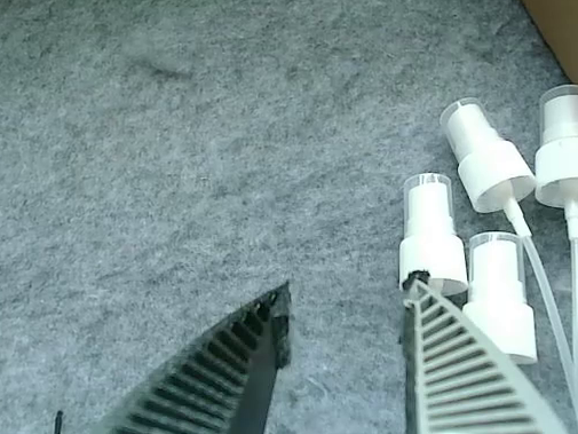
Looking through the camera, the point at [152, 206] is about 23 centimeters away.
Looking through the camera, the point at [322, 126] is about 23 centimeters away.
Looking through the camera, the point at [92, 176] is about 24 centimeters away.
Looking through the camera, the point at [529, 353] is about 16 centimeters away.
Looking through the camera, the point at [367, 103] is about 23 centimeters away.
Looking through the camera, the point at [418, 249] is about 18 centimeters away.
